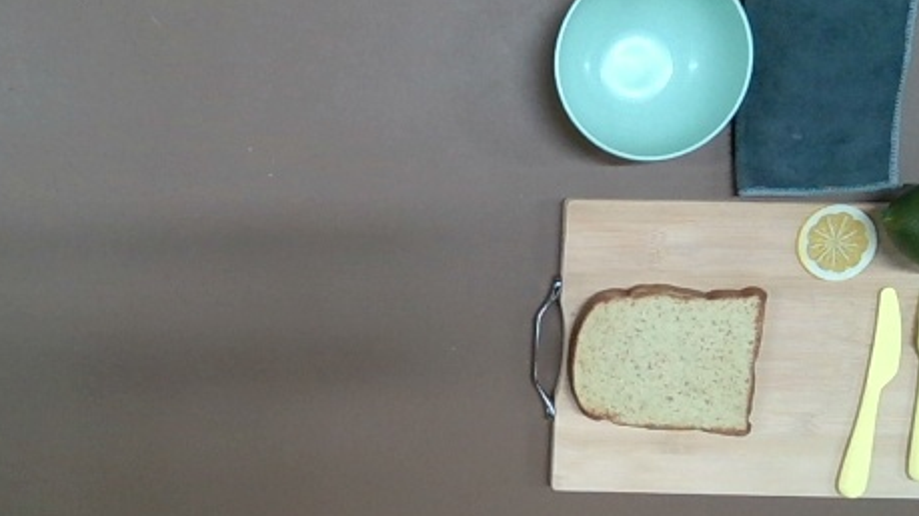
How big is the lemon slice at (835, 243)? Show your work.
Actual size ~ 5.8 cm
Edges: (797, 243), (875, 243)
Apparent size = 875 - 797 = 78 px
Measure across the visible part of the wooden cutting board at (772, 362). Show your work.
Actual size ~ 23.5 cm
Edges: (769, 495), (776, 203)
Apparent size = sqrt((776 - 769)**2 + (495 - 203)**2) = 292 px
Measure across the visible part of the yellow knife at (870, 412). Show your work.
Actual size ~ 16.4 cm
Edges: (851, 496), (897, 297)
Apparent size = sqrt((897 - 851)**2 + (496 - 297)**2) = 204 px
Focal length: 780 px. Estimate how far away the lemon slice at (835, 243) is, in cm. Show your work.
Depth = focal length * actual size / apparent size = 780 * 5.8 / 78 = 58.0 cm
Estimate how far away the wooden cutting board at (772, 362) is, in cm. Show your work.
Depth = focal length * actual size / apparent size = 780 * 23.5 / 292 = 62.8 cm
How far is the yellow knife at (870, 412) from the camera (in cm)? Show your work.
Depth = focal length * actual size / apparent size = 780 * 16.4 / 204 = 62.7 cm
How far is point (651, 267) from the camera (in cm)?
58.8
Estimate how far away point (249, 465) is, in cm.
63.8
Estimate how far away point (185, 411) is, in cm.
63.0
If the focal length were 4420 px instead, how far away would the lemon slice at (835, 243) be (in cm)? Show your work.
Depth = focal length * actual size / apparent size = 4420 * 5.8 / 78 = 328.7 cm
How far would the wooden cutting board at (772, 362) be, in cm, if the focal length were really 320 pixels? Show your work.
Depth = focal length * actual size / apparent size = 320 * 23.5 / 292 = 25.8 cm
